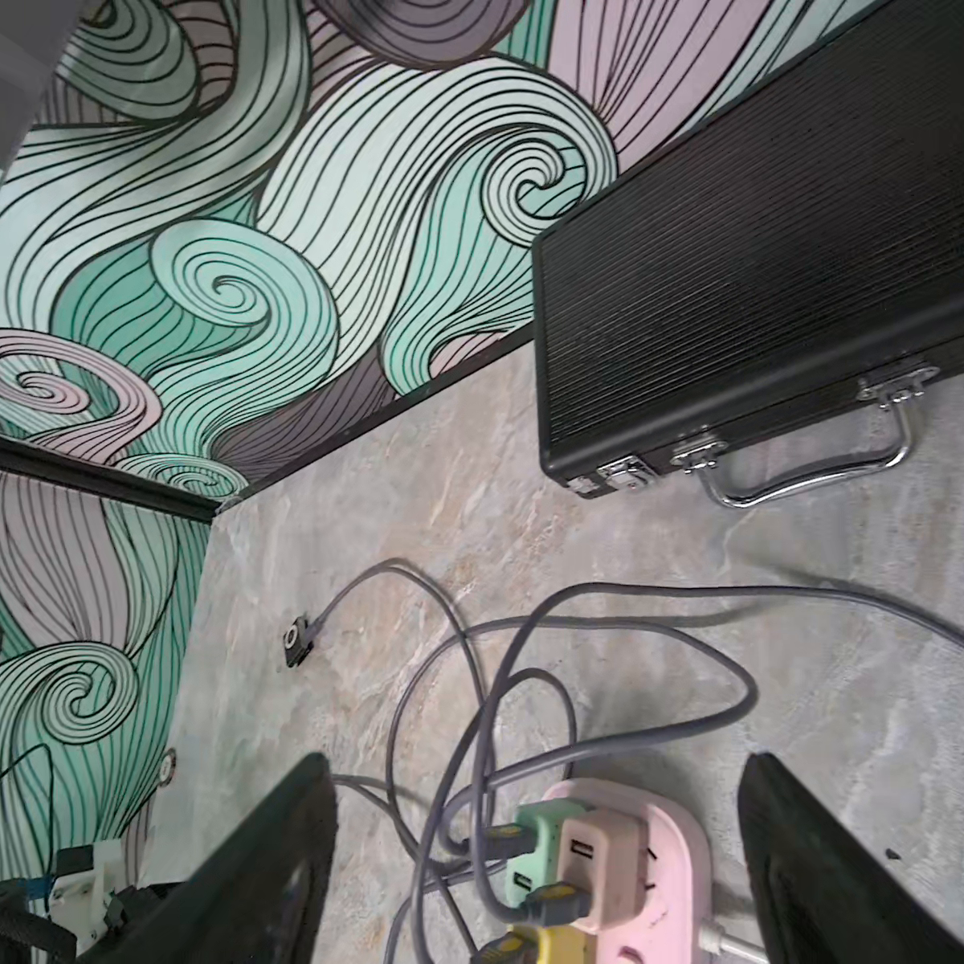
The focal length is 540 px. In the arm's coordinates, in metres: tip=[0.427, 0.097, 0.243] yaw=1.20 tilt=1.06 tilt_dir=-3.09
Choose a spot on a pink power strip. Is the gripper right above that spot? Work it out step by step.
Pink power strip: at (676, 912)
Spot straight below the gripper: (819, 771)
Gap right in the picture: about -0.072 m
Gap up in the picture: about -0.058 m
Picture right, in the arm's axes = (cos(yaw), sin(yaw)) = (cos(1.20), sin(1.20)) = (0.362, 0.932)
Picture up, in the arm's axes = (-sin(yaw), cos(yaw)) = (-0.932, 0.362)
Move = gap right * picture right + gap up * picture up = -0.072 * (0.362, 0.932) + (-0.058) * (-0.932, 0.362) = (0.028, -0.088) m
New position = tip + move = (0.427, 0.097) + (0.028, -0.088) = (0.455, 0.009) m
Length of the move = sqrt(0.028^2 + (-0.088)^2) = 0.092 m
Lined up (within 0.02 m)? 0.092 >= 0.02, so no
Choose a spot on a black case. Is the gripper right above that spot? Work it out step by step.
Black case: at (911, 192)
Spot straight below the gripper: (819, 771)
Gap right in the picture: about 0.106 m
Gap up in the picture: about 0.243 m
Picture right, in the arm's axes = (cos(yaw), sin(yaw)) = (cos(1.20), sin(1.20)) = (0.362, 0.932)
Picture up, in the arm's axes = (-sin(yaw), cos(yaw)) = (-0.932, 0.362)
Move = gap right * picture right + gap up * picture up = 0.106 * (0.362, 0.932) + 0.243 * (-0.932, 0.362) = (-0.188, 0.187) m
New position = tip + move = (0.427, 0.097) + (-0.188, 0.187) = (0.239, 0.284) m
Length of the move = sqrt((-0.188)^2 + 0.187^2) = 0.265 m
Lined up (within 0.02 m)? 0.265 >= 0.02, so no
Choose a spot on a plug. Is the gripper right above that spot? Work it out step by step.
Plug: at (601, 865)
Spot straight below the gripper: (819, 771)
Gap right in the picture: about -0.085 m
Gap up in the picture: about -0.036 m
Picture right, in the arm's axes = (cos(yaw), sin(yaw)) = (cos(1.20), sin(1.20)) = (0.362, 0.932)
Picture up, in the arm's axes = (-sin(yaw), cos(yaw)) = (-0.932, 0.362)
Move = gap right * picture right + gap up * picture up = -0.085 * (0.362, 0.932) + (-0.036) * (-0.932, 0.362) = (0.003, -0.092) m
New position = tip + move = (0.427, 0.097) + (0.003, -0.092) = (0.430, 0.005) m
Length of the move = sqrt(0.003^2 + (-0.092)^2) = 0.092 m
Lined up (within 0.02 m)? 0.092 >= 0.02, so no
